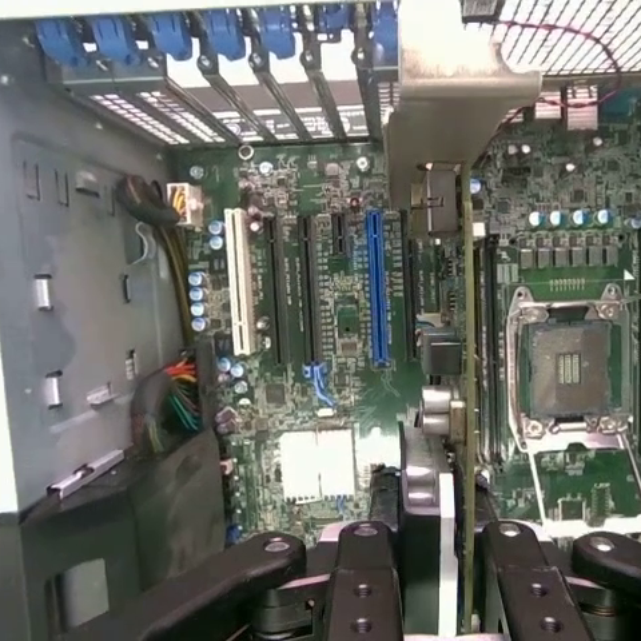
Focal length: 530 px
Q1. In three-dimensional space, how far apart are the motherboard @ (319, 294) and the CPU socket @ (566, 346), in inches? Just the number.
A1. 6.1

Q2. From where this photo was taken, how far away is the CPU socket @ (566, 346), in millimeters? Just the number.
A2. 322

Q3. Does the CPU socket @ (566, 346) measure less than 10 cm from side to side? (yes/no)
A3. yes

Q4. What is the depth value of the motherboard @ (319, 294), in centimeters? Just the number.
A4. 32.0

